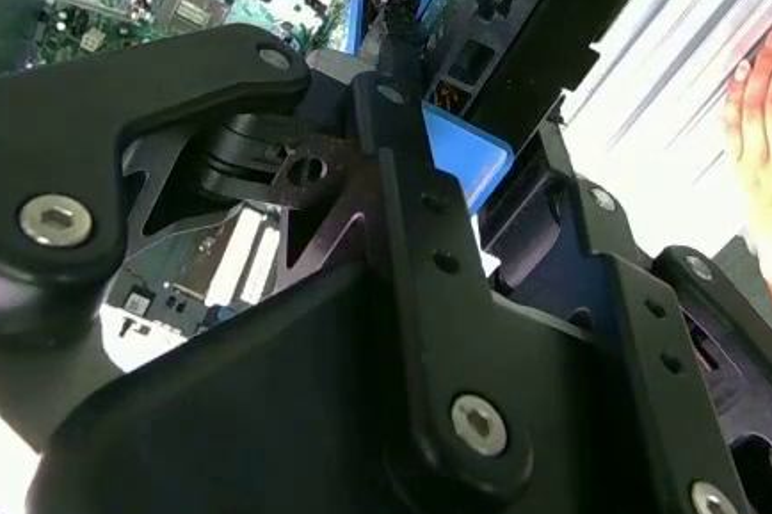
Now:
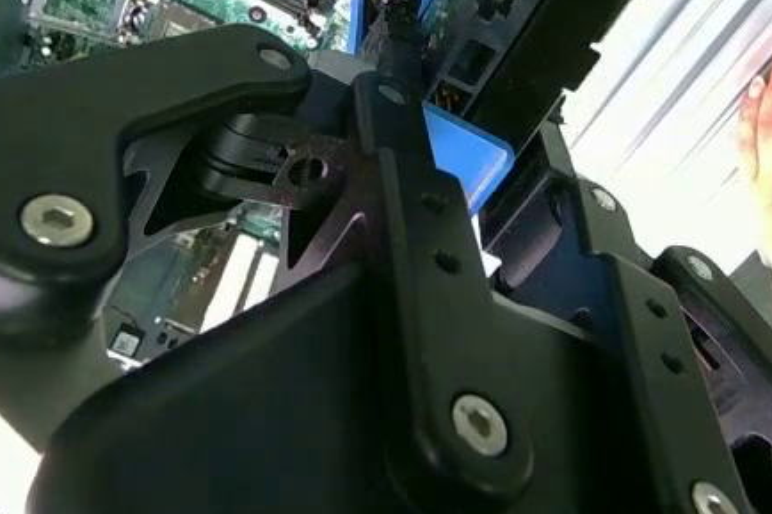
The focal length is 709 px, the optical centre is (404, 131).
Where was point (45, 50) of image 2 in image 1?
[60, 25]
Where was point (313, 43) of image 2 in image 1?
[319, 22]
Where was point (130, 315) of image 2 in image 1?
[141, 277]
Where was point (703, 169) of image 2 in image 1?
[691, 151]
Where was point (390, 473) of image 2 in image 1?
on the gripper
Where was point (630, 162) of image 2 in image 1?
[619, 145]
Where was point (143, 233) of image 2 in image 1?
on the gripper
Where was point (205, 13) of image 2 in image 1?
out of view
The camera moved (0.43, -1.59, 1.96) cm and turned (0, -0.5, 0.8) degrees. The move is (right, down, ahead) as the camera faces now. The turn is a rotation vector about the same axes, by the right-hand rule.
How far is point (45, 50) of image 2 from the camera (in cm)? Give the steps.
Match in image 1: (60, 25)
Lens distortion: small
Without the rotation = (60, 25) rotated by (0, 0.5, -0.8) degrees = (66, 30)
Disparity in x = 66 - 45 = 21 px
Pixels from centre = 66 - 404 = -338 px
Depth = (focal length * move right - pixels from centre * move ahead) / disparity = (709 * 0.43 - (-338) * 1.96) / 21 = (304.87 - (-662.48)) / 21 = 967.35 / 21 = 46.1 cm
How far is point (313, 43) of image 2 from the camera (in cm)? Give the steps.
Match in image 1: (319, 22)
Lens distortion: small
Without the rotation = (319, 22) rotated by (0, 0.5, -0.8) degrees = (324, 23)
Disparity in y = 23 - 43 = -20 px
Pixels from centre = 23 - 131 = -108 px
Depth = (focal length * move down - pixels from centre * move ahead) / disparity = (709 * (-1.59) - (-108) * 1.96) / (-20) = (-1127.31 - (-211.68)) / (-20) = -915.63 / (-20) = 45.8 cm
